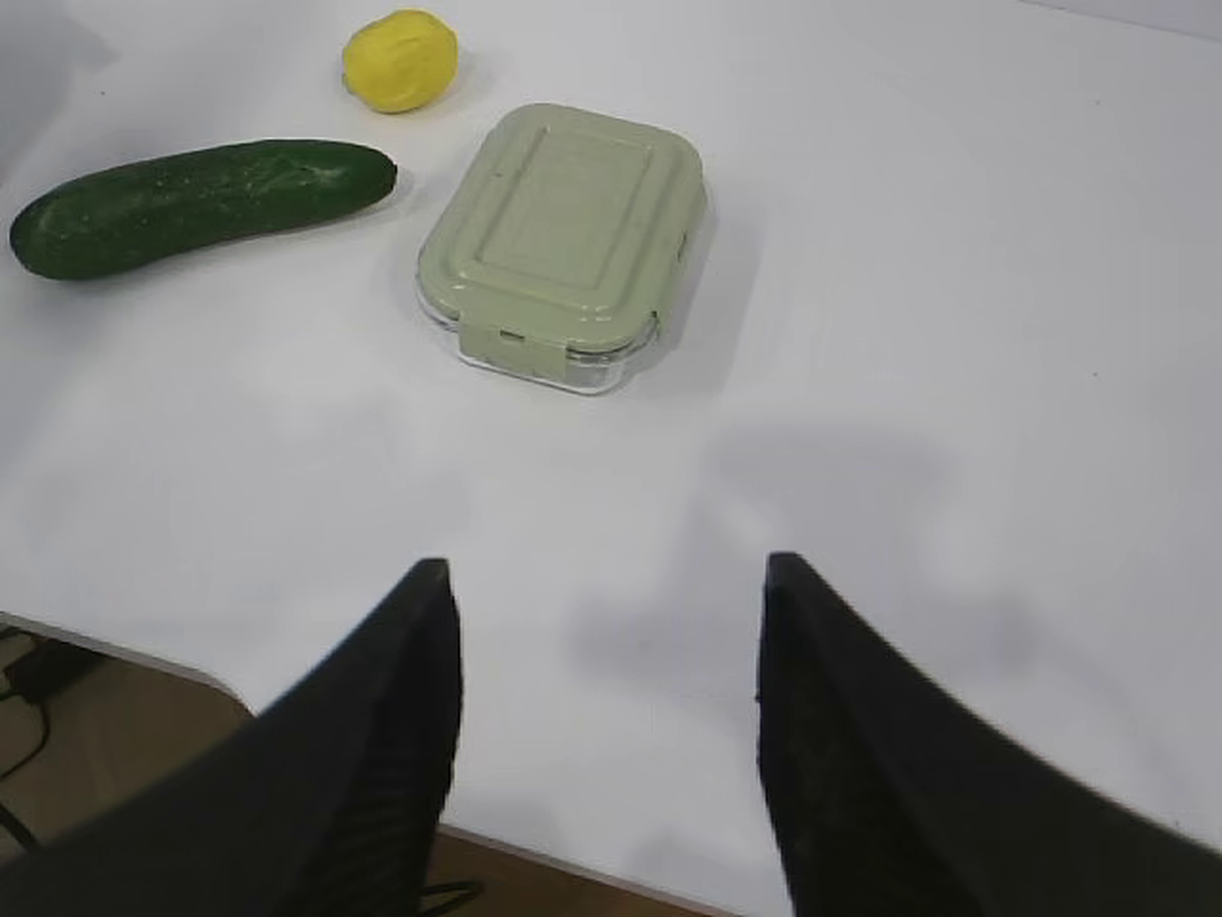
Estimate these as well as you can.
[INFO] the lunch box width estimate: 0.106 metres
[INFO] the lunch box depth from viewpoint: 0.390 metres
